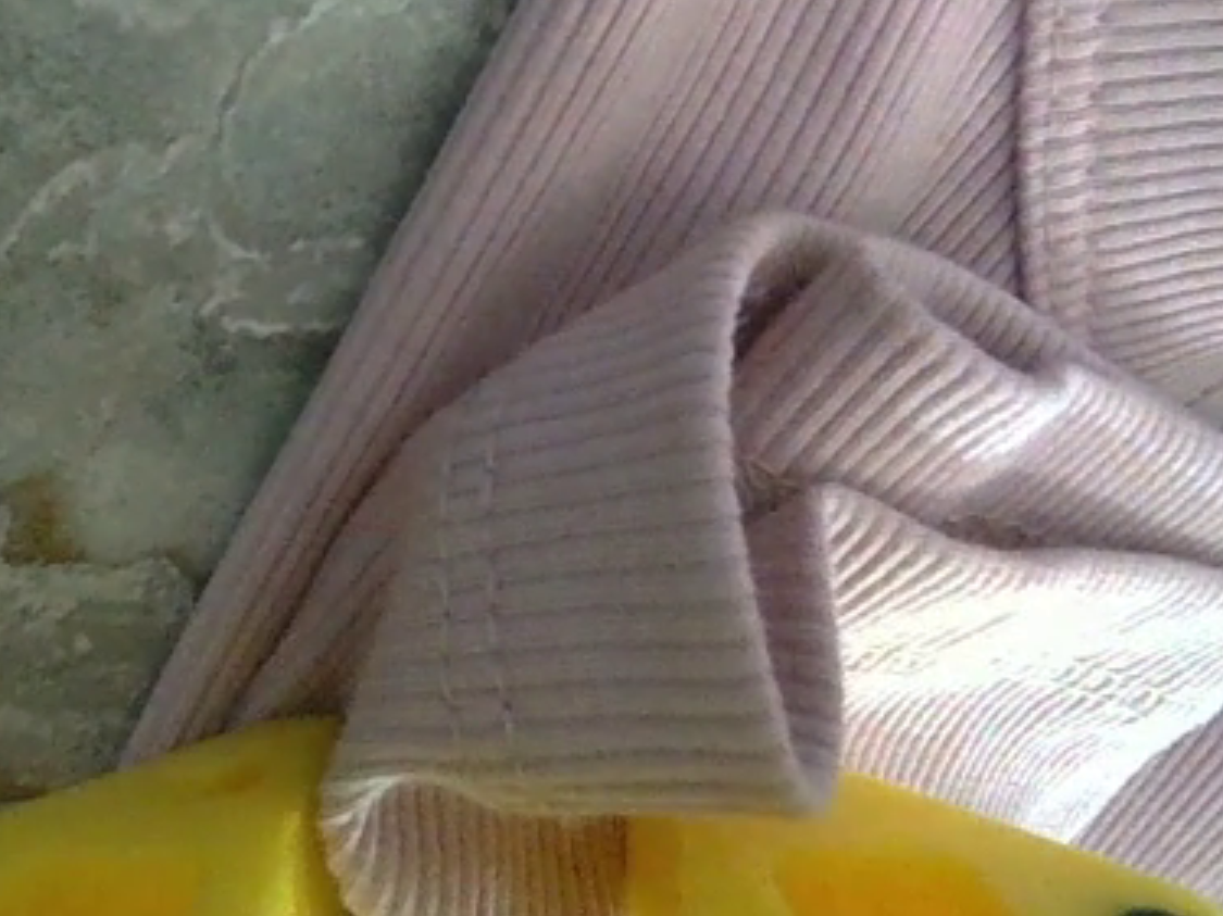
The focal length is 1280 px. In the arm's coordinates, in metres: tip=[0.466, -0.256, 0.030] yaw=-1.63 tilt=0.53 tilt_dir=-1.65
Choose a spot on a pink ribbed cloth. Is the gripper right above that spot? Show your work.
Pink ribbed cloth: pixel (921, 350)
Where the gripper would land: (487, 786)
Offset right in the image ~ 0.023 m
Offset up in the image ~ 0.035 m
Image right, in the arm's axes = (cos(yaw), sin(yaw)) = (cos(-1.63), sin(-1.63)) = (-0.059, -0.998)
Image up, in the arm's axes = (-sin(yaw), cos(yaw)) = (0.998, -0.059)
Move = offset right * image right + offset up * image up = 0.023 * (-0.059, -0.998) + 0.035 * (0.998, -0.059) = (0.034, -0.025) m
New position = tip + move = (0.466, -0.256) + (0.034, -0.025) = (0.500, -0.281) m
Length of the move = sqrt(0.034**2 + (-0.025)**2) = 0.042 m
Lined up (within 0.02 m)? 0.042 >= 0.02, so no
